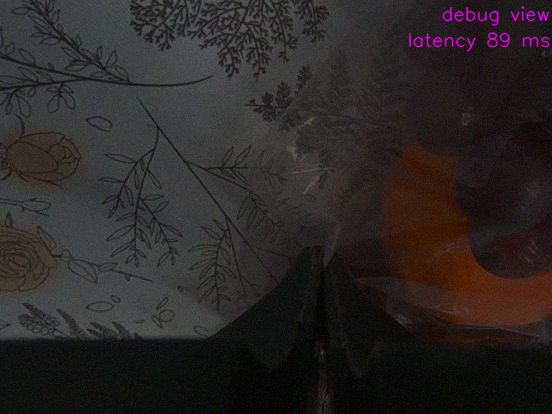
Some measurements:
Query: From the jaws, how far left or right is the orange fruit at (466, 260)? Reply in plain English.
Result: The left/right displacement of the orange fruit at (466, 260) relative to the tool tip is 4.2 centimeters right.
